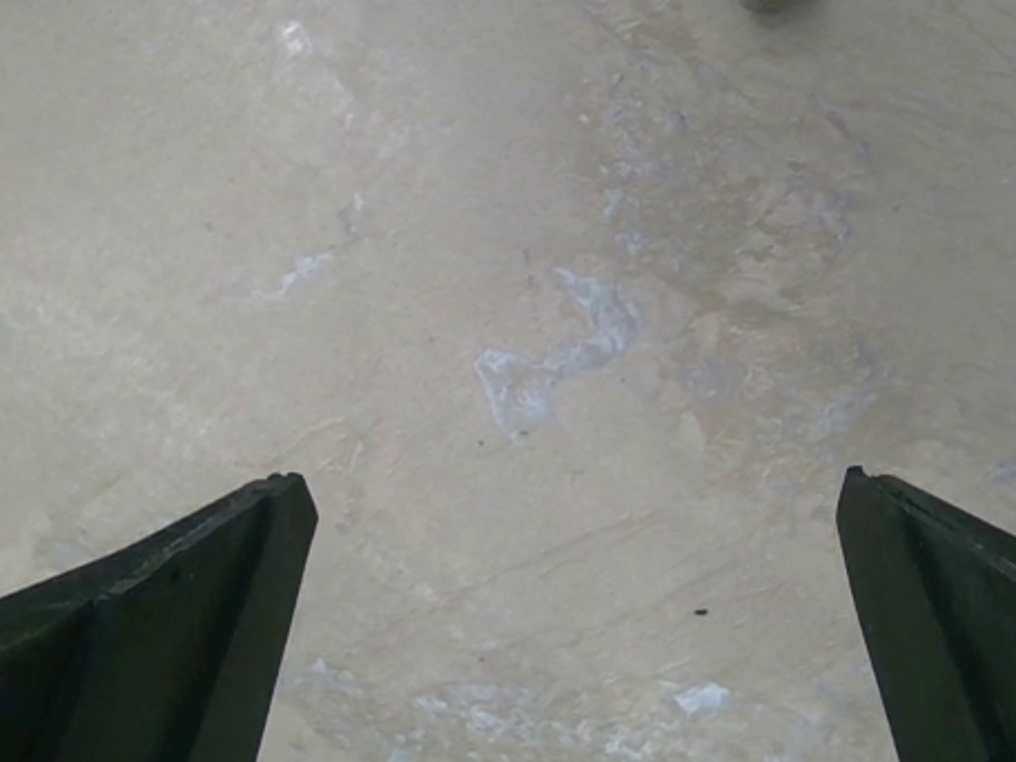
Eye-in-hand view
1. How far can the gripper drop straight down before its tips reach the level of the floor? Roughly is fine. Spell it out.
six inches
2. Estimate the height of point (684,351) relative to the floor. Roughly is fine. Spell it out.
zero inches
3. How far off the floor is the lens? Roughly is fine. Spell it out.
twelve inches
